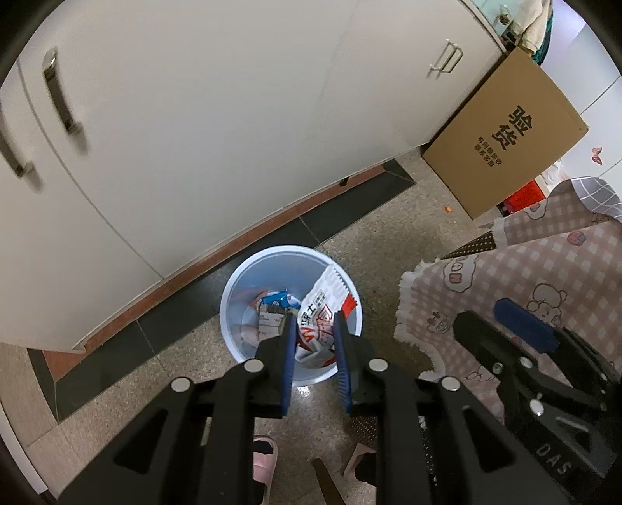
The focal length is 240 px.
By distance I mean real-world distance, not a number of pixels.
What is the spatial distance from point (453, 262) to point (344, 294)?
0.873 feet

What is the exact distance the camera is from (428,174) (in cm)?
105.3

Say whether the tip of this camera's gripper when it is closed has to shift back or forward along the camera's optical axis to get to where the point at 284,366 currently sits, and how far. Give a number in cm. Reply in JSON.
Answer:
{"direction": "back", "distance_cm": 4.7}

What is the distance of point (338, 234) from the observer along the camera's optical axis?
2.567ft

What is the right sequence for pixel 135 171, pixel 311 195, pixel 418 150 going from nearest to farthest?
pixel 135 171, pixel 311 195, pixel 418 150

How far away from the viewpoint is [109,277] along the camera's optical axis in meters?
0.343

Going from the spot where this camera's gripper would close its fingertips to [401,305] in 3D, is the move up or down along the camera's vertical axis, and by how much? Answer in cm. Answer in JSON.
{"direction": "down", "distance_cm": 5.8}

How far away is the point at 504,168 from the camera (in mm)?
761

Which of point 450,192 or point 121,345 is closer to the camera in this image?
point 121,345

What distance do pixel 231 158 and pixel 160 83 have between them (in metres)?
0.199

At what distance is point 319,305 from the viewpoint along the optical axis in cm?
13.6

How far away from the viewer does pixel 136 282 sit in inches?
17.17

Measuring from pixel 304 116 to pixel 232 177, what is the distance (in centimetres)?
16.8

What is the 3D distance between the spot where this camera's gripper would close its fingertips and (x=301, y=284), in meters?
0.445

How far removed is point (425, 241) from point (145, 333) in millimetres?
1021

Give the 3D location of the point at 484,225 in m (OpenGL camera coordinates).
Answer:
(0.898, 0.182, -1.013)

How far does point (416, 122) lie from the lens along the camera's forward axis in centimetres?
70.1

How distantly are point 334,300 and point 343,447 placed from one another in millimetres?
664

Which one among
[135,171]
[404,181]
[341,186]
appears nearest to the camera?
[135,171]

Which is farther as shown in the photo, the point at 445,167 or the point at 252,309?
the point at 445,167

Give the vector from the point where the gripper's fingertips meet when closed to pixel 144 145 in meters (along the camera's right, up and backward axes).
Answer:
(-0.199, 0.171, -0.076)

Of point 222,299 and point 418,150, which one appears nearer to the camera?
point 222,299

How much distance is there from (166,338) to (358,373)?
639mm

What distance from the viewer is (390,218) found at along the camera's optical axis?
86.7cm

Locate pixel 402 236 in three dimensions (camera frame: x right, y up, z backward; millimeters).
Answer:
(334, 88, -853)

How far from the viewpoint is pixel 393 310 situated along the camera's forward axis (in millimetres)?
736

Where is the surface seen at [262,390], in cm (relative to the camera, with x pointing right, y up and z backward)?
(-1.7, -4.4, -7.1)
